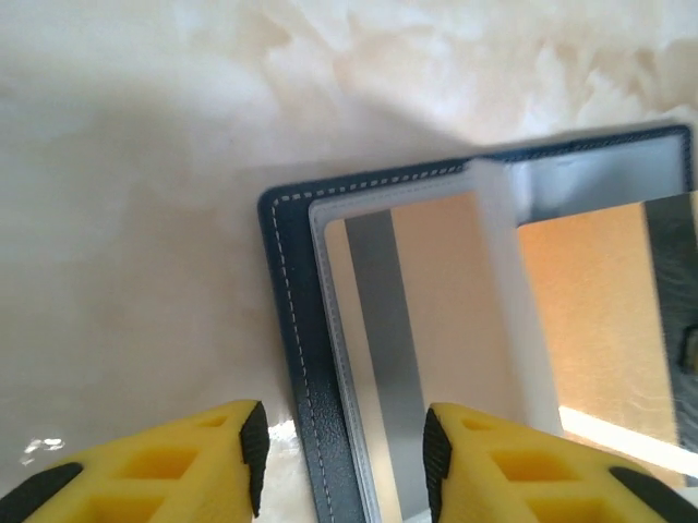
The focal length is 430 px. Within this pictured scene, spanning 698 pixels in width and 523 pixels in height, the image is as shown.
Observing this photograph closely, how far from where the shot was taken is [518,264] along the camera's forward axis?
0.128m

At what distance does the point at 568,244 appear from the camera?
0.126 metres

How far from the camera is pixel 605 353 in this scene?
0.428 feet

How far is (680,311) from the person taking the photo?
0.427ft

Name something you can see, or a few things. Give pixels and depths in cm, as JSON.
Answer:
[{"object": "worktop", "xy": [131, 218], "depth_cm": 9.7}]

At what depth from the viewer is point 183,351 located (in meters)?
0.104

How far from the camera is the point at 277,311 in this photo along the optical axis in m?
0.111

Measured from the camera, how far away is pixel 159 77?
96 mm

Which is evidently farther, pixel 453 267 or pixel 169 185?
pixel 453 267

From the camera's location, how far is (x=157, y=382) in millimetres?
102

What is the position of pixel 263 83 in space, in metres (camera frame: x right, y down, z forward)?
(-0.019, -0.044, 0.104)

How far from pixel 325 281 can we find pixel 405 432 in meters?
0.051

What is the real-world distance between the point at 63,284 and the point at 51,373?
0.066 ft

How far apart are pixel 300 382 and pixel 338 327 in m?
0.018

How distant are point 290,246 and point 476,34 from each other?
0.082 meters

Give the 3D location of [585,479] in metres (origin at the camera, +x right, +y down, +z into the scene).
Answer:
(0.034, 0.030, 0.060)

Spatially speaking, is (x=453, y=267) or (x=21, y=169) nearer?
(x=21, y=169)
